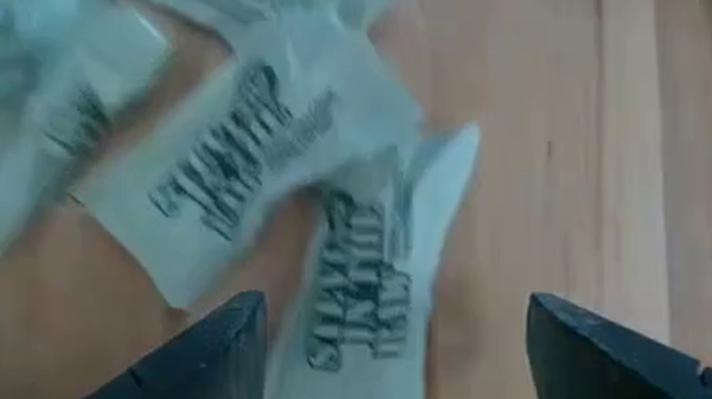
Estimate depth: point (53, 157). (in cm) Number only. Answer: 11.3
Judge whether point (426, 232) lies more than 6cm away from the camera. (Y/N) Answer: Y
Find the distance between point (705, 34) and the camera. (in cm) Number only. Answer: 12.0
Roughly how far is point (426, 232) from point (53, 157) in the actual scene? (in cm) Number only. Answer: 7.1
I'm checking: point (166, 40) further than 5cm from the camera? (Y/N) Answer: Y
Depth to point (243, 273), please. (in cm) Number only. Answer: 11.7
